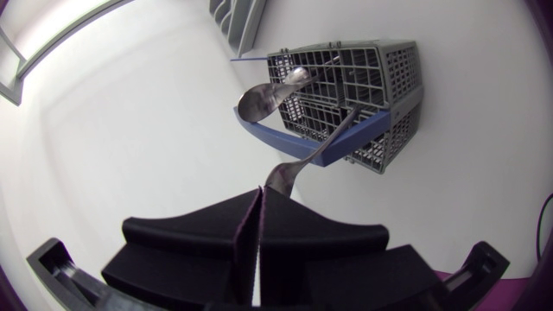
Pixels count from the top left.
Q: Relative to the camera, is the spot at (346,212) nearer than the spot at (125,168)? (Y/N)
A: Y
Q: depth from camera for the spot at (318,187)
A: 25.2 inches
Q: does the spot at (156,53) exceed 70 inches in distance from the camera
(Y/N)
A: N
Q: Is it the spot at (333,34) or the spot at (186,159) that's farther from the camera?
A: The spot at (186,159)
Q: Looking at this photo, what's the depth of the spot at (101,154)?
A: 24.5 inches
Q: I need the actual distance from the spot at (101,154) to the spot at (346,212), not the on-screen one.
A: 38.6 inches
